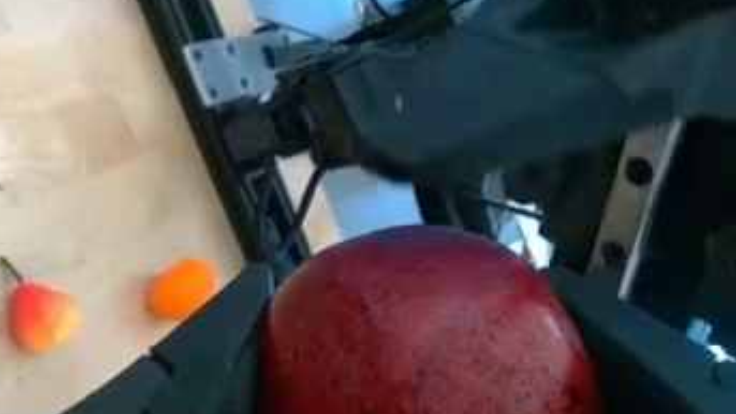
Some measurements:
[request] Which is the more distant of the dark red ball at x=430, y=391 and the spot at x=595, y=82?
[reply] the spot at x=595, y=82
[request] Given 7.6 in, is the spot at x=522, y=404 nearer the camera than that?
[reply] yes
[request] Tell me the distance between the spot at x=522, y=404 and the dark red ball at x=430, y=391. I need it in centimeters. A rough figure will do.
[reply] about 1 cm
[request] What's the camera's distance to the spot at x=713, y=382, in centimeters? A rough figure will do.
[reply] about 7 cm
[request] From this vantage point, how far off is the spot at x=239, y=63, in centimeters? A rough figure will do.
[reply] about 58 cm
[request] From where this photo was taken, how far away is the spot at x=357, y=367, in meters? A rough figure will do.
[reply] about 0.08 m
